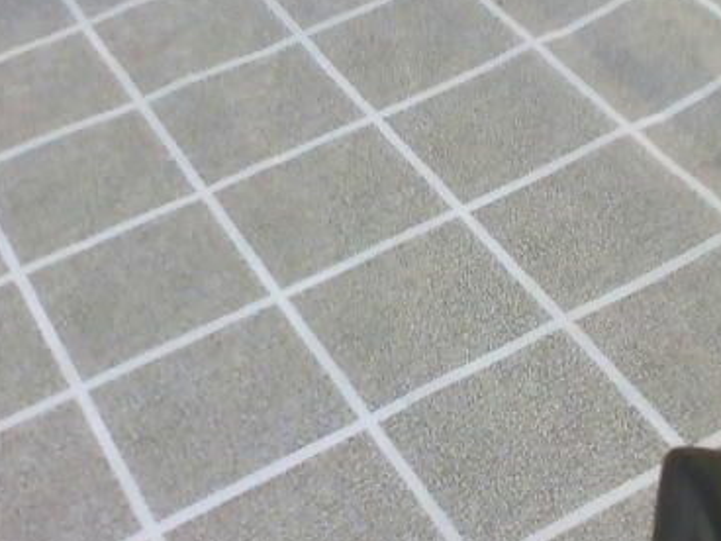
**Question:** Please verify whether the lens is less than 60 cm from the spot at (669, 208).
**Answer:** Yes.

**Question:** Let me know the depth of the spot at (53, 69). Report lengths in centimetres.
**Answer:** 32

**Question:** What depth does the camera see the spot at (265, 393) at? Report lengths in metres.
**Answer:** 0.25

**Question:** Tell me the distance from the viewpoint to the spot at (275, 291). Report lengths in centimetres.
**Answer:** 27

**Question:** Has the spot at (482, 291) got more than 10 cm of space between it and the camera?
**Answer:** Yes.

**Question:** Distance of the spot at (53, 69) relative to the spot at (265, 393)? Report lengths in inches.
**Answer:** 5

